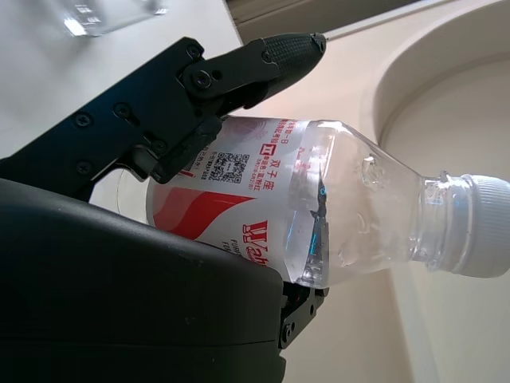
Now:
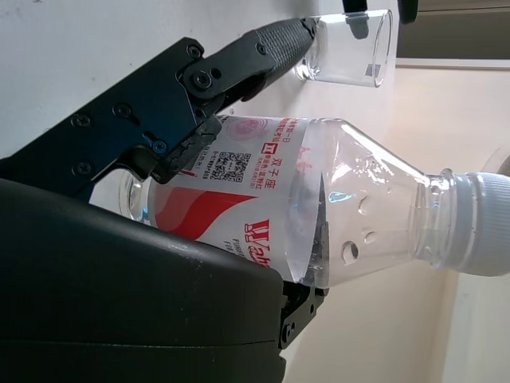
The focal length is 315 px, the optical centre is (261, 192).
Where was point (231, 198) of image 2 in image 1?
moved
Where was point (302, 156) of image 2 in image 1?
moved
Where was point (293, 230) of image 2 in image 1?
moved
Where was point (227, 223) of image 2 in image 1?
moved
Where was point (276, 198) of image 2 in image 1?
moved
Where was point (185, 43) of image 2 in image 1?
on the gripper
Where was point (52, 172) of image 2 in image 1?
on the gripper
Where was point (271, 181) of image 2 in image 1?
moved
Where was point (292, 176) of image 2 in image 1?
moved
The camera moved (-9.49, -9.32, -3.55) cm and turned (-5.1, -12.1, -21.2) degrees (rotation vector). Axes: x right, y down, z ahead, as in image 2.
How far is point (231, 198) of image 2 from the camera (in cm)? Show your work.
Match in image 1: it moved, so can't triangulate
Depth by eye: about 9.2 cm
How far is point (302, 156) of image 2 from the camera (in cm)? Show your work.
Match in image 1: it moved, so can't triangulate
Depth by eye: about 9.1 cm
